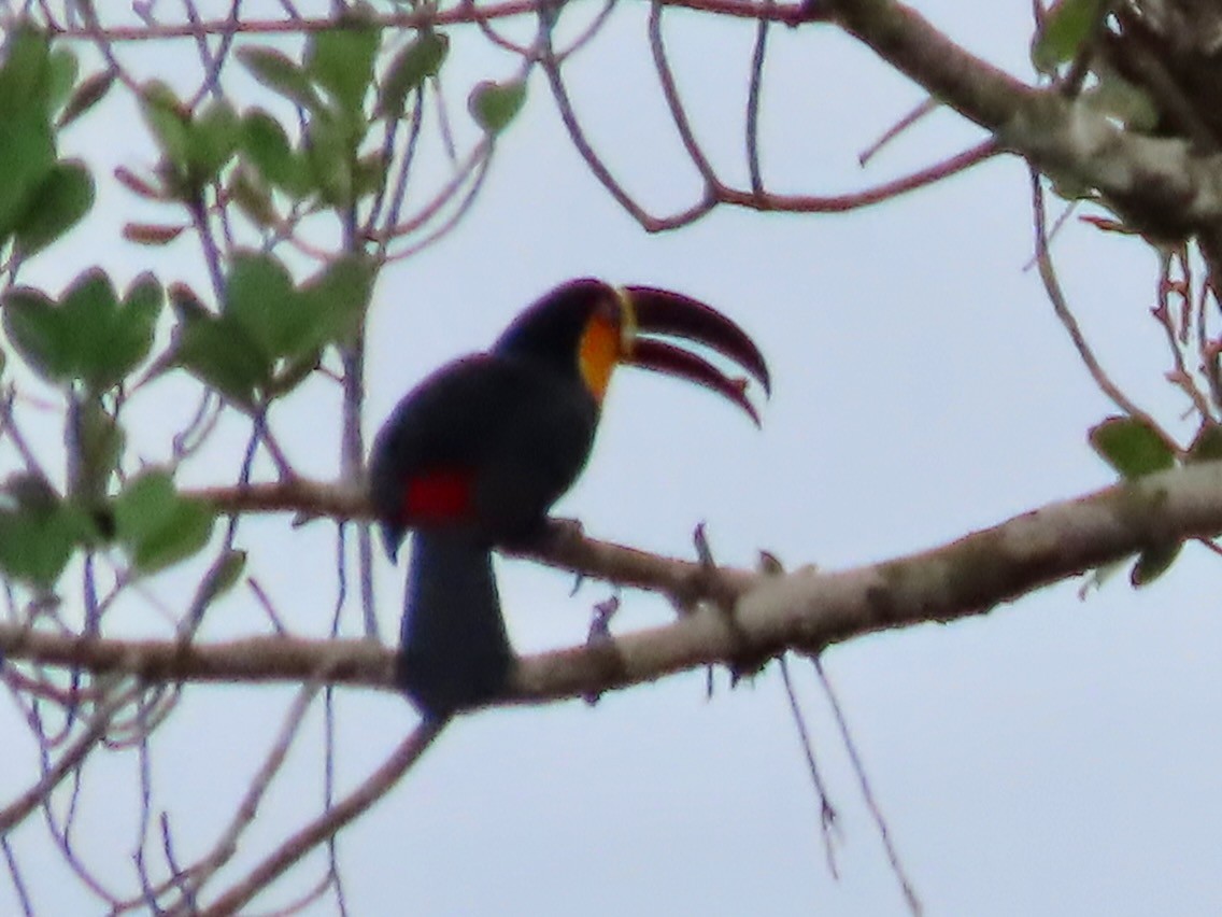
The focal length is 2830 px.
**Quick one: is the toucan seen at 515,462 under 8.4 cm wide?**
Nope.

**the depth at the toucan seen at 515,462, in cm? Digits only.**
226

